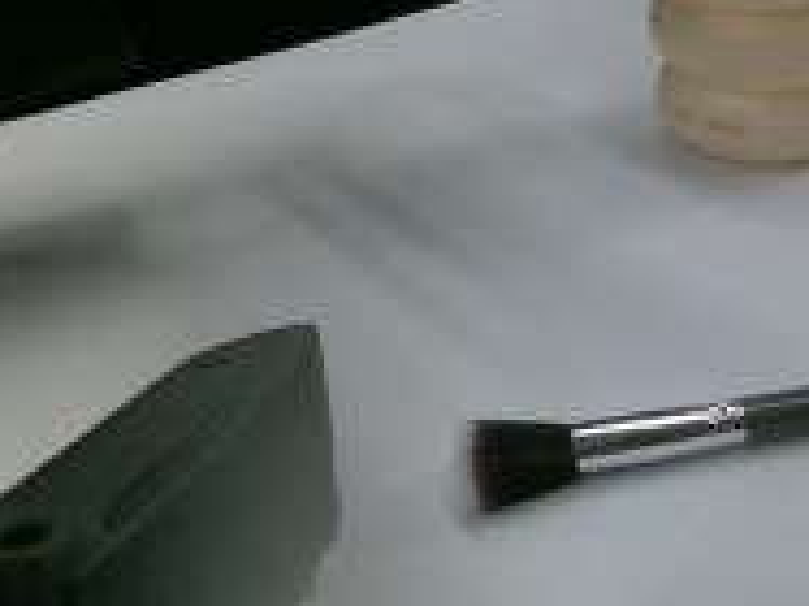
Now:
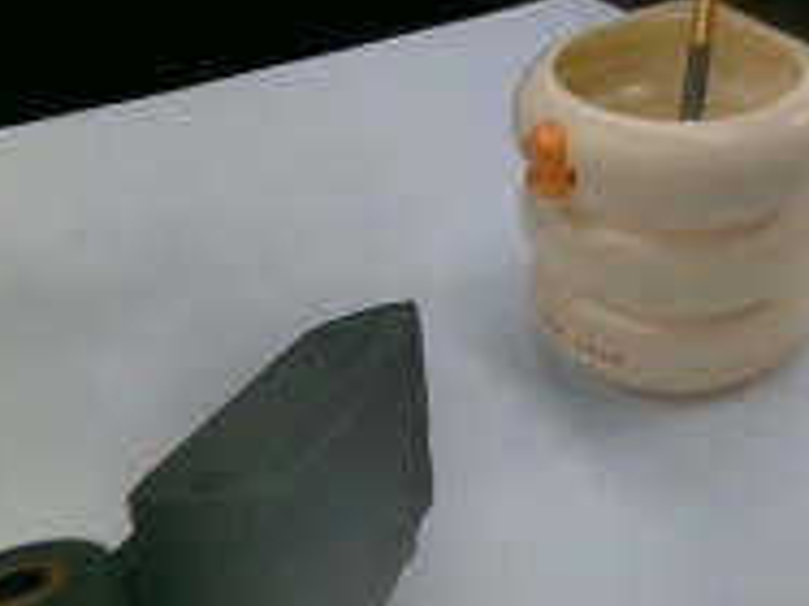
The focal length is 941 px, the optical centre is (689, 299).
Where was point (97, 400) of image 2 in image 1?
[330, 211]
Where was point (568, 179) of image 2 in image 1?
out of view
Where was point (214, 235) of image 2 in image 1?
[386, 117]
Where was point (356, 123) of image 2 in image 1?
[479, 44]
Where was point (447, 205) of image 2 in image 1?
[570, 83]
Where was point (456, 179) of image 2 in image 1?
[572, 68]
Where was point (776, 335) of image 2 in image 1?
out of view
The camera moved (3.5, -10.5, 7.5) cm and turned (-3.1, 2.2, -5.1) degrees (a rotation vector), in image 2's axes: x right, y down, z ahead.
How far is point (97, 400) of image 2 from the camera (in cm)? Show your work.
In image 1: (330, 211)
Lens distortion: small
With the camera's turn undone = (330, 211) rotated by (3.1, -2.2, 5.1) degrees = (297, 124)
Disparity in y = 124 - 400 = -276 px
Pixels from centre = 124 - 299 = -175 px
Depth = (focal length * move down - pixels from centre * move ahead) / disparity = (941 * (-10.5) - (-175) * 7.5) / (-276) = (-9880.5 - (-1312.5)) / (-276) = -8568 / (-276) = 31.0 cm
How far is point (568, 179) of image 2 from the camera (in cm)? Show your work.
In image 1: out of view, so can't triangulate
Estimated depth ~ 26.4 cm
